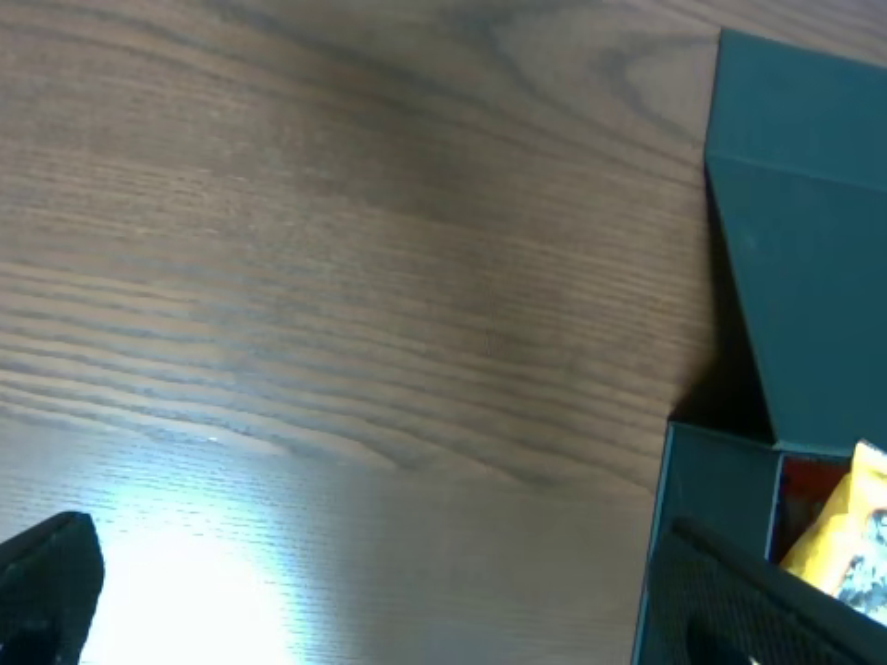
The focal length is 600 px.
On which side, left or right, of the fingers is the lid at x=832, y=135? right
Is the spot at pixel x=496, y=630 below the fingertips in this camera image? yes
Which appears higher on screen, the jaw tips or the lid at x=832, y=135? the lid at x=832, y=135
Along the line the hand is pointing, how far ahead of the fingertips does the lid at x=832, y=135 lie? 32.6 centimetres
